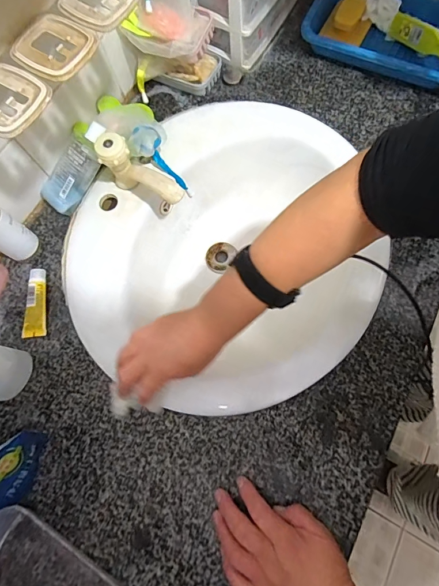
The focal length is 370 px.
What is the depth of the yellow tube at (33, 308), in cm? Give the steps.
Edge pixels: (34, 269), (34, 338)
Physical size ≈ 9.8 cm
Size in the image = 338 - 269 = 69 px
Distance = focal length * physical size / size in the image = 370 * 9.8 / 69 = 52.6 cm
